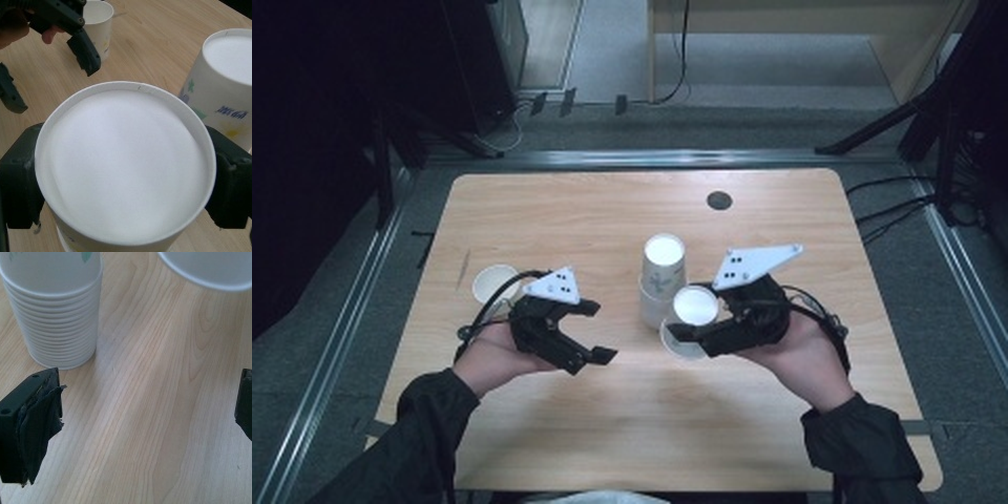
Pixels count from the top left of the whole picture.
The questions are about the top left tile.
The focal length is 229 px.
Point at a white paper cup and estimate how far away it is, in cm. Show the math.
Position in the image: (124, 168)
Endpoints: (35, 166), (215, 166)
Span in pixels = 215 - 35 = 180 px
Real span: about 5.6 cm
Depth = focal length * real span / span in pixels = 229 * 5.6 / 180 = 7.1 cm
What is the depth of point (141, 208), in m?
0.067
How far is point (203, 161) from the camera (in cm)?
7.3
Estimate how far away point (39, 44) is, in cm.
43.6
